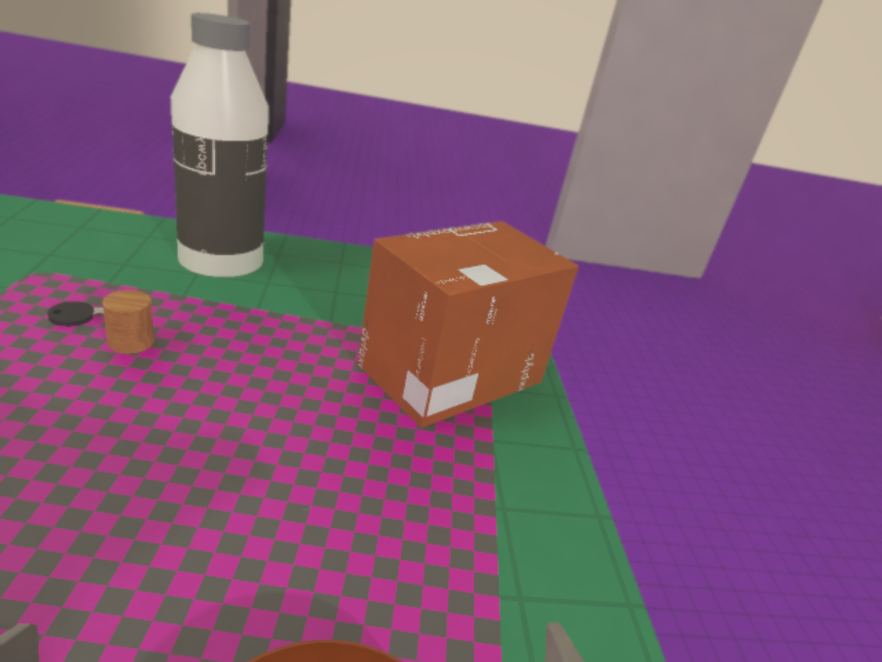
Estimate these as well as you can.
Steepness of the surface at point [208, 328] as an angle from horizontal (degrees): 0
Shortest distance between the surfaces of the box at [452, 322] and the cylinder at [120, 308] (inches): 4.1
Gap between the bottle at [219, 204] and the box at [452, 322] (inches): 4.6
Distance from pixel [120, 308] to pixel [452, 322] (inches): 6.3
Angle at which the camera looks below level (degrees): 31
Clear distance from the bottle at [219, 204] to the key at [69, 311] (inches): 2.2
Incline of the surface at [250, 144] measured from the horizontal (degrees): 89
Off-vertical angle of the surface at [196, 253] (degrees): 1
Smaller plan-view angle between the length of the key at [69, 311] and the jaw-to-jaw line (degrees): 38
